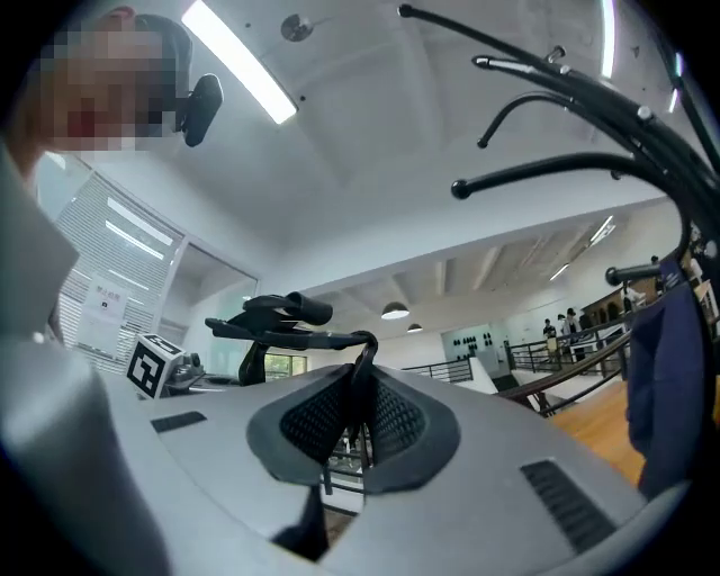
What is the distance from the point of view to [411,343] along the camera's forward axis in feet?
19.560

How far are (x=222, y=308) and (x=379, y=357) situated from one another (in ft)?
18.595

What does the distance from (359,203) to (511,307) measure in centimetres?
594.0

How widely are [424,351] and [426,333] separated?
2.160 feet

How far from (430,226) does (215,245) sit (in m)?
2.268

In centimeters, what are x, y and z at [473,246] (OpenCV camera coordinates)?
(95.9, -32.8, 129.3)

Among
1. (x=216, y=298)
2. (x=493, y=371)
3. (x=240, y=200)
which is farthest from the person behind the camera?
(x=493, y=371)

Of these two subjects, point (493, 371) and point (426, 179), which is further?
point (493, 371)

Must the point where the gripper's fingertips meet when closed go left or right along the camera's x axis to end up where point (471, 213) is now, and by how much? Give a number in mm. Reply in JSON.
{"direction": "right", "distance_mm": 1011}

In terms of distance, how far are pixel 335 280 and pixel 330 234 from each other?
2.240 ft

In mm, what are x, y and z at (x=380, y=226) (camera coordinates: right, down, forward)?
(203, -610, 1717)

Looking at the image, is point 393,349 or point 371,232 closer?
point 371,232

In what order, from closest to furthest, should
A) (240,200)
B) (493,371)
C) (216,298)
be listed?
(216,298) < (240,200) < (493,371)

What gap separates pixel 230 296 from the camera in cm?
170.5

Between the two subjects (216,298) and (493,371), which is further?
(493,371)

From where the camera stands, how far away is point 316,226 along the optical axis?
2.207 metres

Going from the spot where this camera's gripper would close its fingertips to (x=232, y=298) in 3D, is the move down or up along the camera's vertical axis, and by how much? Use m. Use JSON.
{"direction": "down", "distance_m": 0.107}

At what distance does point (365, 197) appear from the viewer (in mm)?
2026

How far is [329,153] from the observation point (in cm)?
182.3

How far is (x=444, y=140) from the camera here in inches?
66.67

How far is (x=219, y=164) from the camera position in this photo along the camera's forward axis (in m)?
1.549

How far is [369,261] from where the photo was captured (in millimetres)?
1586

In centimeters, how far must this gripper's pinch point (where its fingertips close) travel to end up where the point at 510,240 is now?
178.2

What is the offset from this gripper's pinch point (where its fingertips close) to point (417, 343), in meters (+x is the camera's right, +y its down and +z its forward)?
(2.078, 2.095, 5.777)

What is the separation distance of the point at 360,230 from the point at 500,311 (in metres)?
5.704

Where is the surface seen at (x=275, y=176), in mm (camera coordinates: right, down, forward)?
(-1158, -1466, 1916)

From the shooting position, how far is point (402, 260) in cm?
144.1
